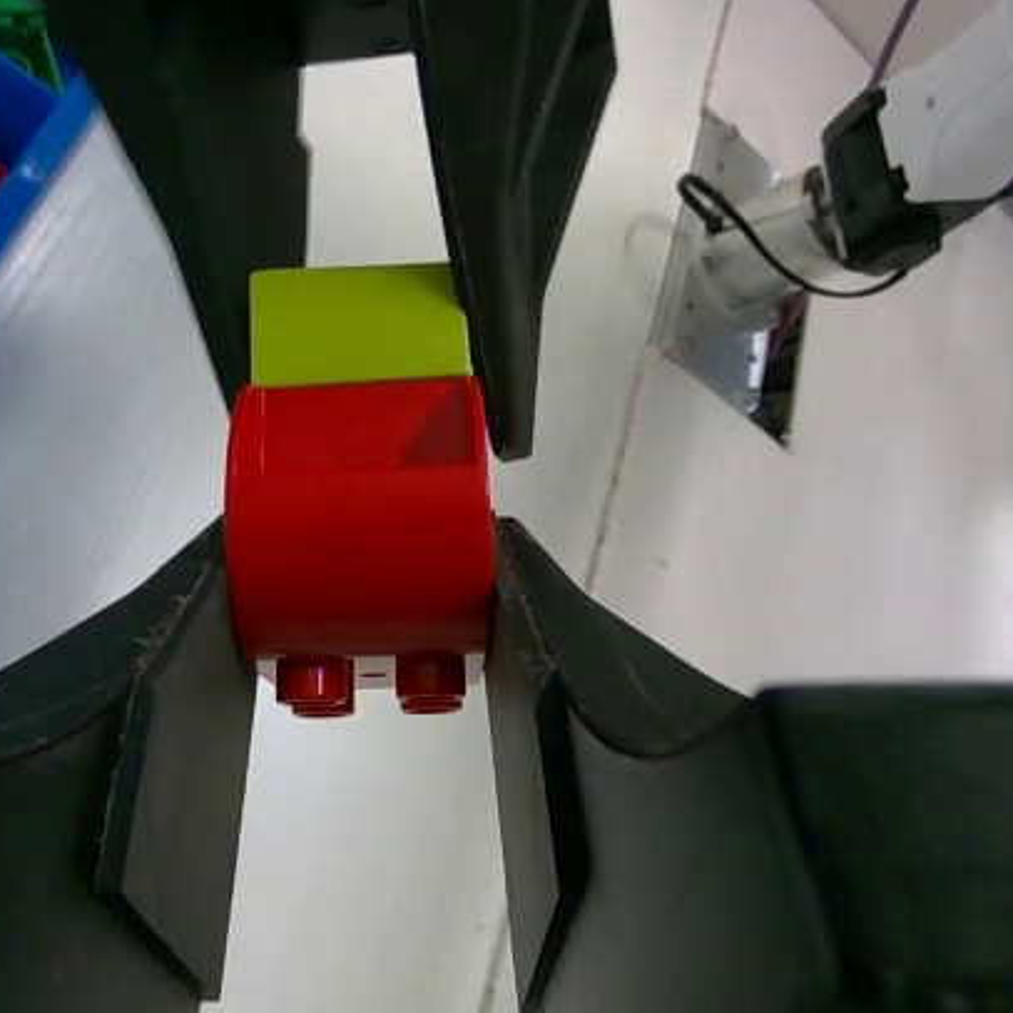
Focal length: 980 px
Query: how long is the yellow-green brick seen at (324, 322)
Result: Roughly 31 millimetres.
